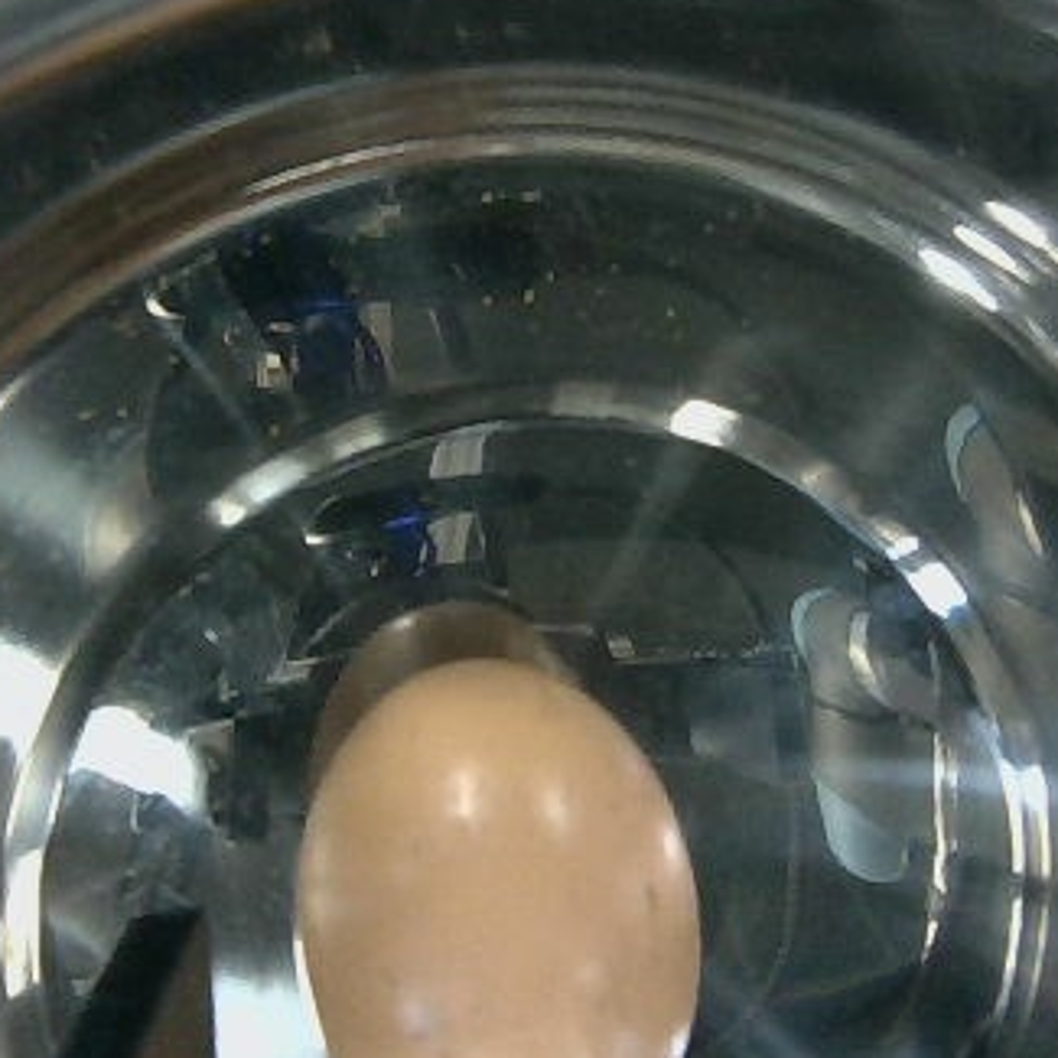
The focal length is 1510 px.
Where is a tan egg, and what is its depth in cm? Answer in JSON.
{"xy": [493, 883], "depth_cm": 14.9}
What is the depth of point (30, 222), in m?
0.143
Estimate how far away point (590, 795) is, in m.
0.154
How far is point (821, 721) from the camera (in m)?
0.201
